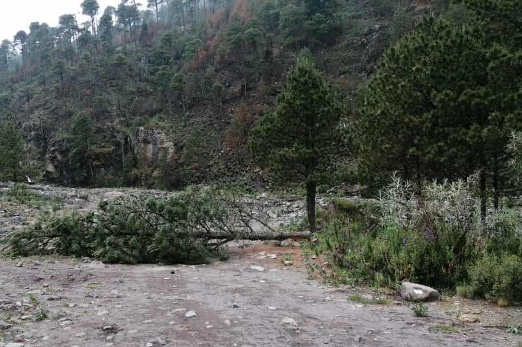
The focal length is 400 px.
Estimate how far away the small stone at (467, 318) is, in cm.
508.2
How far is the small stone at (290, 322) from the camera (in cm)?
482.8
